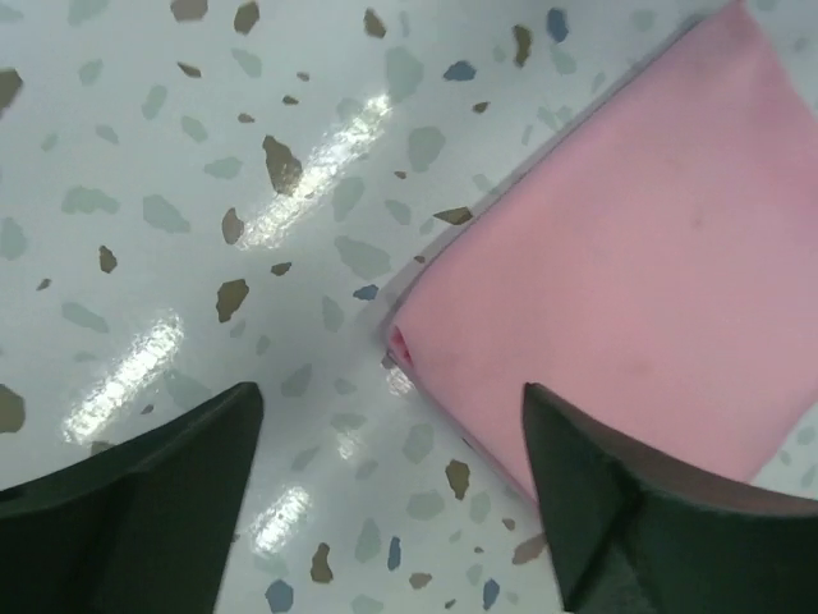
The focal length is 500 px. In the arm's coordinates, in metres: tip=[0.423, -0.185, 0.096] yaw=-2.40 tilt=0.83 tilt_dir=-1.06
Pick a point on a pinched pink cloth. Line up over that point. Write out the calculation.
Pinched pink cloth: pixel (640, 280)
Spot straight below the gripper: (355, 360)
Offset right in the image ≈ 0.151 m
Offset up in the image ≈ 0.037 m
Image right, in the arm's axes = (cos(yaw), sin(yaw)) = (cos(-2.40), sin(-2.40)) = (-0.737, -0.675)
Image up, in the arm's axes = (-sin(yaw), cos(yaw)) = (0.675, -0.737)
Move = offset right × image right + offset up × image up = 0.151 × (-0.737, -0.675) + 0.037 × (0.675, -0.737) = (-0.086, -0.129) m
New position = tip + move = (0.423, -0.185) + (-0.086, -0.129) = (0.337, -0.314) m
Length of the move = √((-0.086)² + (-0.129)²) = 0.155 m
Lined up to begin with (within 0.02 m)? 0.155 ≥ 0.02, so no
